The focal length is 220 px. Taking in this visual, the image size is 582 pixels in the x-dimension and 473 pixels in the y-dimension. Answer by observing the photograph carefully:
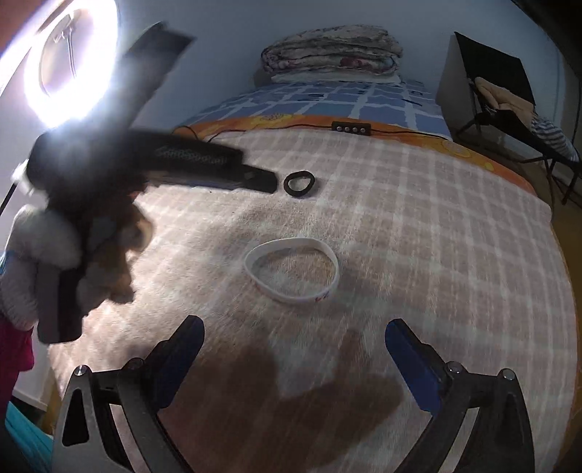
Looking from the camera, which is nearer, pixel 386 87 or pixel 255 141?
pixel 255 141

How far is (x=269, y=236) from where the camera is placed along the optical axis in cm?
20.6

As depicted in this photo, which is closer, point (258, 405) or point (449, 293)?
point (258, 405)

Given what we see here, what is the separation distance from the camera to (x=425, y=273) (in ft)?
0.525

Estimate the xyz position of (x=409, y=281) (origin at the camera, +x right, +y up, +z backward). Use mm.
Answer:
(92, -22, -158)

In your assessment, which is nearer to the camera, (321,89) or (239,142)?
(239,142)

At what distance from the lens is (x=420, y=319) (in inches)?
5.45

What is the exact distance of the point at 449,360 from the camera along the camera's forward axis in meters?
0.115

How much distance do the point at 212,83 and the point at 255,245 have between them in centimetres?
110.4

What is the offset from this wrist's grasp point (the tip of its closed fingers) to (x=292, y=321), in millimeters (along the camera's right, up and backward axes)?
(-1, -12, -24)

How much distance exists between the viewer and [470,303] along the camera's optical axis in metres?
0.137

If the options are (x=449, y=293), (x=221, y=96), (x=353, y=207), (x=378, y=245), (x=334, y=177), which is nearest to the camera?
(x=449, y=293)

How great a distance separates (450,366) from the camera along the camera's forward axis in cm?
6.5

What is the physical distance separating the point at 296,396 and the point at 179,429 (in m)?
0.092

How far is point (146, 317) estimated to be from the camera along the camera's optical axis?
0.551 ft

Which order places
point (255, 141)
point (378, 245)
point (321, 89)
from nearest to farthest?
point (378, 245)
point (255, 141)
point (321, 89)

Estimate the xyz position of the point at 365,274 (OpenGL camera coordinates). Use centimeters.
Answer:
(5.7, -1.6, -16.8)

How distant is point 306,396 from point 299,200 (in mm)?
183

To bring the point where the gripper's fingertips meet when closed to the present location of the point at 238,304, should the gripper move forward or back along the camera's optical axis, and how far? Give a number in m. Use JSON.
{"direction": "forward", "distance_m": 0.037}

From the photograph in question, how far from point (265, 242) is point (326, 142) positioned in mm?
207

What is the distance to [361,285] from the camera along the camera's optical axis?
0.534 ft

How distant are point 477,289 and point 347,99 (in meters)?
0.696

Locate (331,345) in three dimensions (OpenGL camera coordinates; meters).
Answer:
(0.025, -0.061, -0.139)

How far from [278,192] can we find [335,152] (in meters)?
0.112

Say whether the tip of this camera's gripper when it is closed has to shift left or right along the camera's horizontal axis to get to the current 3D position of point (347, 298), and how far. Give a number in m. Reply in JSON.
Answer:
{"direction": "right", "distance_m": 0.039}

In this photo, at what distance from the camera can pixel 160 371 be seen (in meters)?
0.065

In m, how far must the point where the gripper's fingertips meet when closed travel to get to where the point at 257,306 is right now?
0.044
